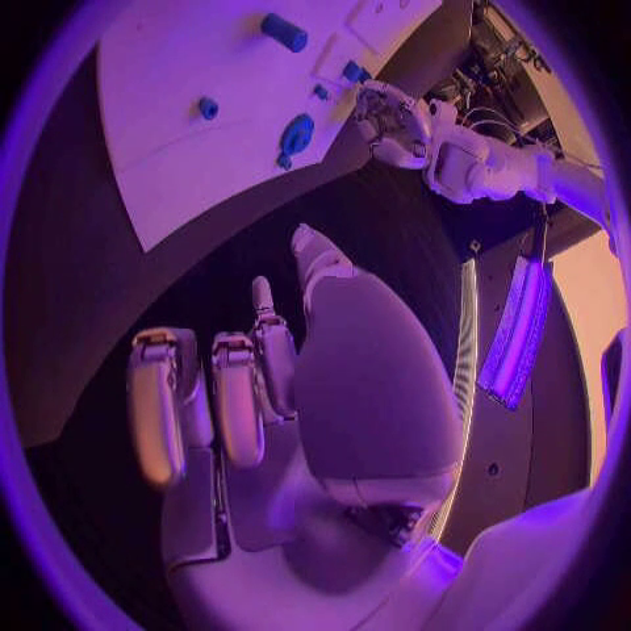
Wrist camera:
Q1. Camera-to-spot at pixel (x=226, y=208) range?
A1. 255 mm

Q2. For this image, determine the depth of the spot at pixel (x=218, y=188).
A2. 201 mm

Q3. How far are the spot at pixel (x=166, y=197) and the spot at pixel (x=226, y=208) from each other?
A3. 126 mm

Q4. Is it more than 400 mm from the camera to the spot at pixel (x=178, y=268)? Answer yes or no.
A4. No

